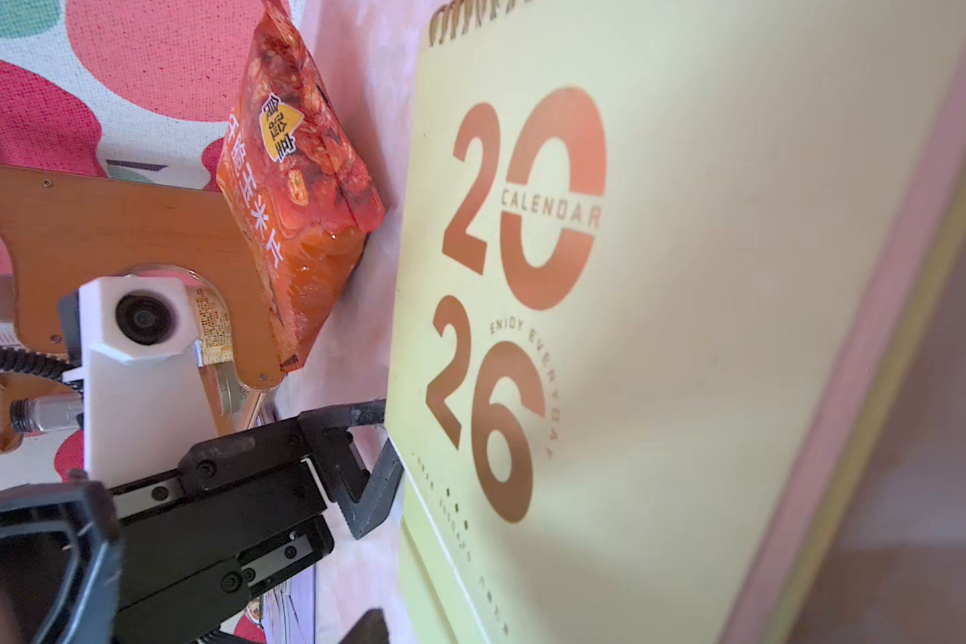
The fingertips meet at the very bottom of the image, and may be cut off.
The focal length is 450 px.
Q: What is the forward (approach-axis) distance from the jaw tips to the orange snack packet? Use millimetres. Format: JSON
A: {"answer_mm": 147}
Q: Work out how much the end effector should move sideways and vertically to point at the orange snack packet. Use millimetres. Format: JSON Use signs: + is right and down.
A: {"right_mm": -101, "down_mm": -73}
